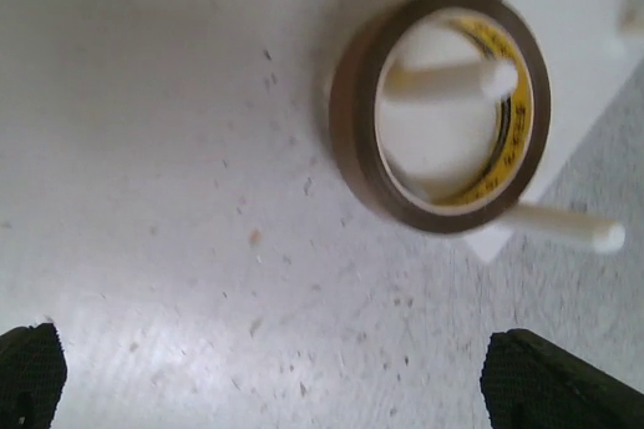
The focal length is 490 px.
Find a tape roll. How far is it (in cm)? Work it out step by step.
Position in the image: (495, 29)
Opposite edges: (329, 110), (549, 110)
Span in pixels = 549 - 329 = 220 px
Actual span: about 9.6 cm
Distance = focal length * actual span / span in pixels = 490 * 9.6 / 220 = 21.4 cm
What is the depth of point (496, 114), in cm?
22.6
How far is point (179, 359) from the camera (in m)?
0.198
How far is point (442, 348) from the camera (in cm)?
25.0
